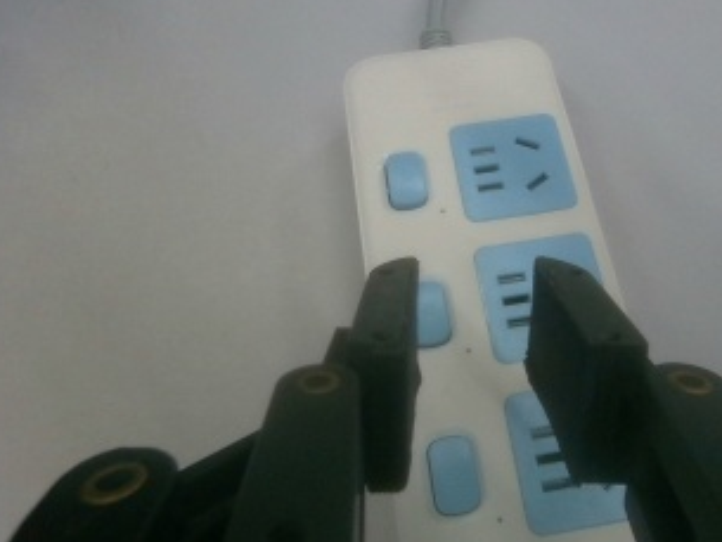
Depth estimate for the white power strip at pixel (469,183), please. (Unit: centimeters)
15.7 centimeters
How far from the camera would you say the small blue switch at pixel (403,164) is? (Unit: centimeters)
15.8 centimeters
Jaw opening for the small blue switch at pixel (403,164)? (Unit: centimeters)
1.1 centimeters
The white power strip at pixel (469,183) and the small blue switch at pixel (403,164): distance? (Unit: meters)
0.021 meters
